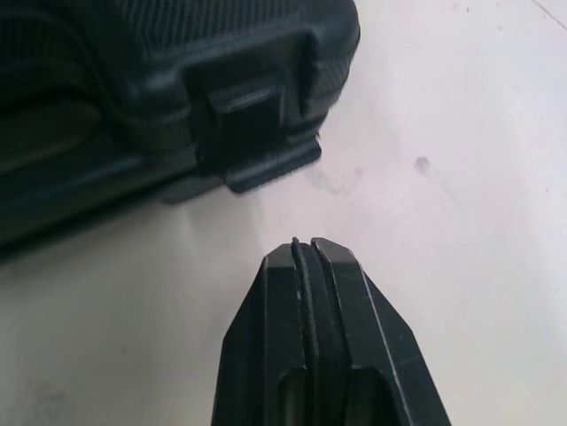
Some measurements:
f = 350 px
As for point (24,406) and point (210,123), the farther away is point (24,406).
As the crow flies, point (349,202) to point (185,125) is 8.8 centimetres.
Depth comparison of point (305,15) and point (349,202): the farther is point (349,202).
